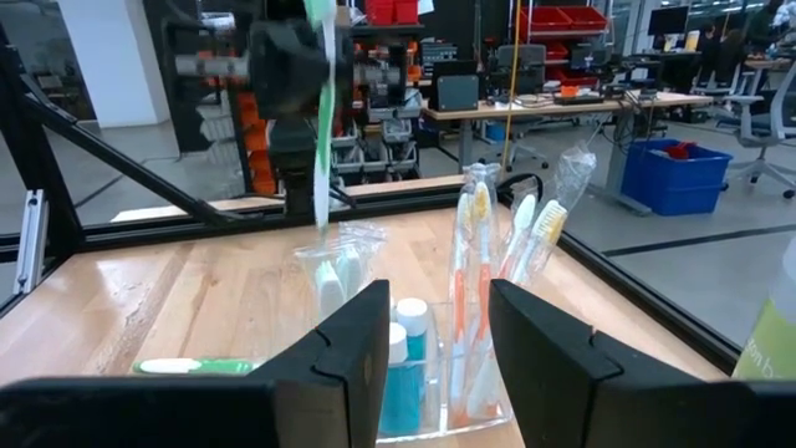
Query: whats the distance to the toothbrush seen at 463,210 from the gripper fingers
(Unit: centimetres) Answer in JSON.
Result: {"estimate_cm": 23.8}
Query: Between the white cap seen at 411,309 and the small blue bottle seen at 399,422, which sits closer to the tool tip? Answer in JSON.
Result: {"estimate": "white cap"}
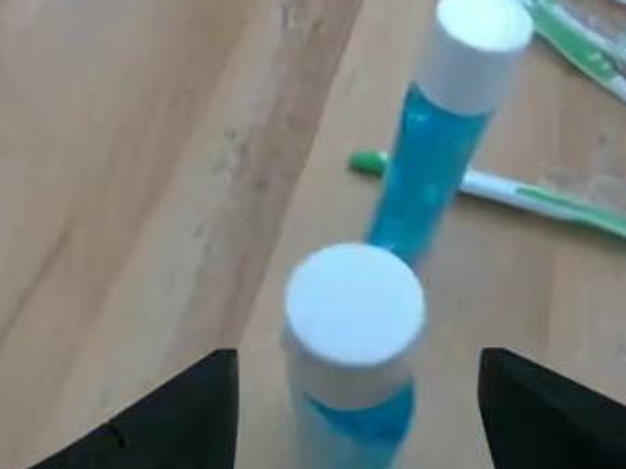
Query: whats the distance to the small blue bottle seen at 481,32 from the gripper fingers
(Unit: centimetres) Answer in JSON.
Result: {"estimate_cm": 8.0}
